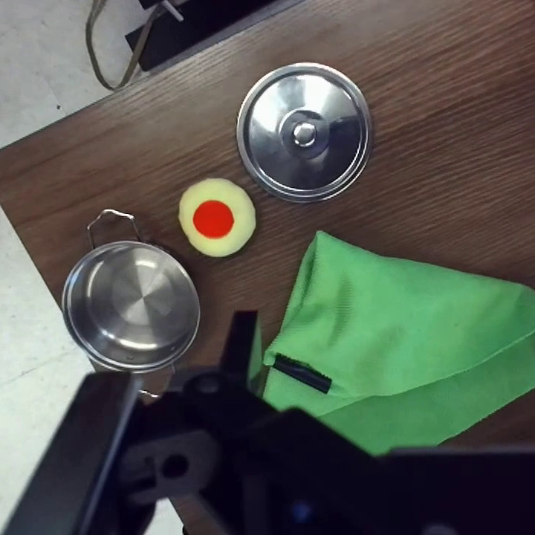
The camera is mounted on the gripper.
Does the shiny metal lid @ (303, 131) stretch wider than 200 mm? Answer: no
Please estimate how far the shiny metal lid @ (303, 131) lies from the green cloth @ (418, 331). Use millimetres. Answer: 166
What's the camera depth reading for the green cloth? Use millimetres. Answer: 395
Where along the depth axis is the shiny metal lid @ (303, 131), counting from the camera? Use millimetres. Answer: 384
